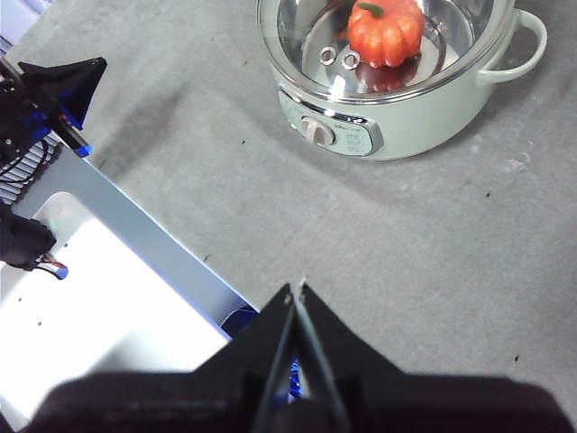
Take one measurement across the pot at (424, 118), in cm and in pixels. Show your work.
Actual size: about 21.2 cm
Edges: (275, 80), (509, 80)
Size in pixels = 509 - 275 = 234 px
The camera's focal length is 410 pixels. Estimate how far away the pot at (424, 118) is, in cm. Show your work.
Distance = focal length * actual size / size in pixels = 410 * 21.2 / 234 = 37.1 cm
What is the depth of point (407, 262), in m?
0.44
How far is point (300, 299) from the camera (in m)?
0.12
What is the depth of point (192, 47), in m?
0.61
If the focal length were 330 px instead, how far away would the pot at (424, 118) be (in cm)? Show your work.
Distance = focal length * actual size / size in pixels = 330 * 21.2 / 234 = 29.9 cm
